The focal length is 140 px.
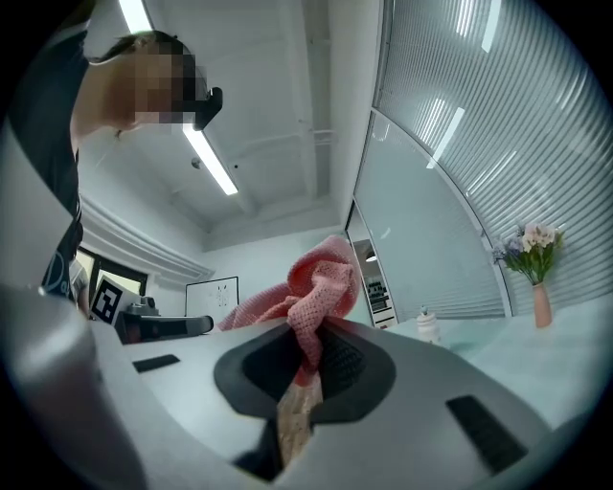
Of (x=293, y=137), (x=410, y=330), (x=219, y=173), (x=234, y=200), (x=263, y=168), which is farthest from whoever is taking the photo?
(x=234, y=200)

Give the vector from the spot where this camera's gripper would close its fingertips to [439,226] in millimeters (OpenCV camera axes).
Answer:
(749, -155, 545)

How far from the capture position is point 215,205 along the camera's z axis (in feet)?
9.017

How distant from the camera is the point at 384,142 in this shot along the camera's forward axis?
0.924 metres

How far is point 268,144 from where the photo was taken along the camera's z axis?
2.037 m

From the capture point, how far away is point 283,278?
8.239 feet

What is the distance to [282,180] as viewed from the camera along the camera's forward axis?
9.022 ft

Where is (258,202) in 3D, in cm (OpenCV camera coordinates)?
(-114.1, -95.8, 312.7)

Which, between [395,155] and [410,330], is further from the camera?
[395,155]

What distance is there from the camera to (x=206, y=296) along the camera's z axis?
2.129 metres

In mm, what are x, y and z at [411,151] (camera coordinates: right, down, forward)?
(646, -582, 699)

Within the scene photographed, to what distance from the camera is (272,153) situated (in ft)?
7.211

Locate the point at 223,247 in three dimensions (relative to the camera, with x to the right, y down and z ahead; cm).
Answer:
(-185.2, 6.6, 290.5)

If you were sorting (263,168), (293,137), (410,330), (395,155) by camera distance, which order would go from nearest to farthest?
1. (410,330)
2. (395,155)
3. (293,137)
4. (263,168)

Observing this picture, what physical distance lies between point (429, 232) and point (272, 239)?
2.571 metres

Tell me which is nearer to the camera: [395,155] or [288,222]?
[395,155]

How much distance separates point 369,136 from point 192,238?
3562 millimetres

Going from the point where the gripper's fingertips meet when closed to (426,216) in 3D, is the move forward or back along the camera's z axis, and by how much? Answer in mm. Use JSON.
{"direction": "forward", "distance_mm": 630}

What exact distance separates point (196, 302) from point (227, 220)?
6.420 feet

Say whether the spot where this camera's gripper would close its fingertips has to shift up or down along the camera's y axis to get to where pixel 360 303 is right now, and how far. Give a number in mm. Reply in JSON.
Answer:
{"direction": "down", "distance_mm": 939}

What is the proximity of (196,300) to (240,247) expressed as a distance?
134.2 cm

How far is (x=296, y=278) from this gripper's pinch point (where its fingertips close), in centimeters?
2.8

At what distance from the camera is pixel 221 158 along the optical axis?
71.38 inches

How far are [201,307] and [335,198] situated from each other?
3.242 metres

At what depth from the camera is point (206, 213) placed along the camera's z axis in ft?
9.408

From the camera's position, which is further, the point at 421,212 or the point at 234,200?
the point at 234,200

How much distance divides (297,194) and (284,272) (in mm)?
1768
